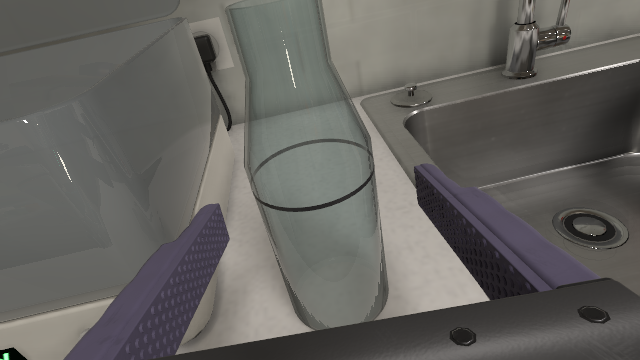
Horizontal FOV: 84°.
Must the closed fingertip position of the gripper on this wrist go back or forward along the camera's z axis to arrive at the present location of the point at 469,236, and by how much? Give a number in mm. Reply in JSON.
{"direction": "back", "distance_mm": 75}

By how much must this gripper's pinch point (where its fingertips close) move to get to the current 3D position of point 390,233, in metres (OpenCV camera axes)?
(0.069, 0.038, 0.140)

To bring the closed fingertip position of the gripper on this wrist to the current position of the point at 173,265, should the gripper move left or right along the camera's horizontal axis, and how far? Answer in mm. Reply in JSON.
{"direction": "left", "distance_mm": 58}

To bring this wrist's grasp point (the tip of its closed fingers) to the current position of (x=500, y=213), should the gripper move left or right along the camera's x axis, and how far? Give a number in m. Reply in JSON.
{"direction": "right", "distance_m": 0.066}

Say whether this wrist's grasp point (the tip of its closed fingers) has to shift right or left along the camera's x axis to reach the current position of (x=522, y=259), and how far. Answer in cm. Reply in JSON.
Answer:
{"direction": "right", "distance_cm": 5.8}

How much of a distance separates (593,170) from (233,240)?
0.629 m

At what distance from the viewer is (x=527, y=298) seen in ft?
0.239

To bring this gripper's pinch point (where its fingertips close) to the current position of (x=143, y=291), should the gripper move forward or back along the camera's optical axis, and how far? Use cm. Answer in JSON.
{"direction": "back", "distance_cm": 8.3}

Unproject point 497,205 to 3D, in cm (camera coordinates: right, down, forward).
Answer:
(6.8, 1.0, 13.7)

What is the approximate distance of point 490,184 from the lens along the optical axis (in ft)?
2.114

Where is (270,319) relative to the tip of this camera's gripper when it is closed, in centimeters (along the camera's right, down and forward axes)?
(-4.0, 9.9, 8.3)

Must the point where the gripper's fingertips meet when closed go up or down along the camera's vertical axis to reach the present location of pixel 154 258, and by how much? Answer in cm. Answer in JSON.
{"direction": "down", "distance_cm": 1.9}

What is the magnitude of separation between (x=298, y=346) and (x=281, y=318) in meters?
0.232

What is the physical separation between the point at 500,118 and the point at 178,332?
0.593m

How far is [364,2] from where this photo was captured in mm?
578

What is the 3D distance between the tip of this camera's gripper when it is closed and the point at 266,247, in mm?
174

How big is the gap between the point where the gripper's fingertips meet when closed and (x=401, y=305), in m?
0.128

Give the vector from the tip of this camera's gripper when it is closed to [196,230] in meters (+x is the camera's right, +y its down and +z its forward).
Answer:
(-0.059, 0.011, -0.036)

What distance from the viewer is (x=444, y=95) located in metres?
0.590

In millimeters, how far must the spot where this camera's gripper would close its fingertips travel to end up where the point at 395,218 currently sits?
177
